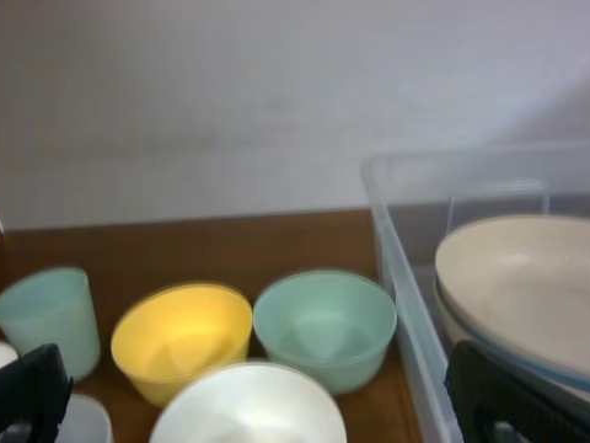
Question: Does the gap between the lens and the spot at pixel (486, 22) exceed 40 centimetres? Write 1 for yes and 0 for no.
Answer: 1

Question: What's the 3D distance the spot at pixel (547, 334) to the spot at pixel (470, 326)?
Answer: 9.1 centimetres

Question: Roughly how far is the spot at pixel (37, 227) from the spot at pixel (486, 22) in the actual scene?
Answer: 76.4 centimetres

